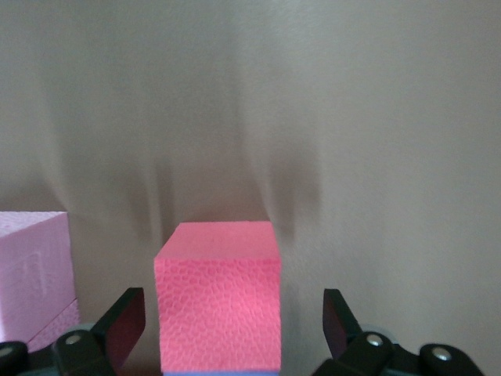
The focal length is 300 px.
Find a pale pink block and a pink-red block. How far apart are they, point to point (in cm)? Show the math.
Pale pink block: at (30, 274), depth ≈ 16.5 cm
Pink-red block: at (219, 302), depth ≈ 14.0 cm
Difference across the image ≈ 10.7 cm
Depth difference = 16.5 - 14.0 = 2.5 cm
Straight-line distance = √(difference across the image² + depth difference²) = √(10.7² + 2.5²) = 11.0 cm
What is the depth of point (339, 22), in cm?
17.9
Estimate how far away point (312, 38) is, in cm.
18.0
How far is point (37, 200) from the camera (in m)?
0.195
